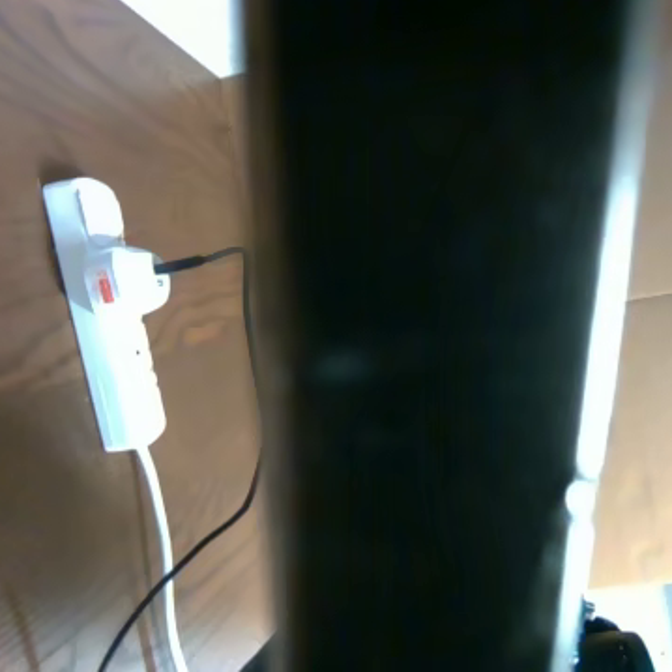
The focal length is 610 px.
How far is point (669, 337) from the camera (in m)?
0.81
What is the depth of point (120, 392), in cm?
45.1
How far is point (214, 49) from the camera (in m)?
0.76
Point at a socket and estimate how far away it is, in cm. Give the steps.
Pixel: (105, 319)
Edge pixels: (91, 179), (155, 439)
Apparent size = √((155 - 91)² + (439 - 179)²) = 268 px
True size ≈ 20.1 cm
Depth = focal length × true size / apparent size = 610 × 20.1 / 268 = 45.8 cm
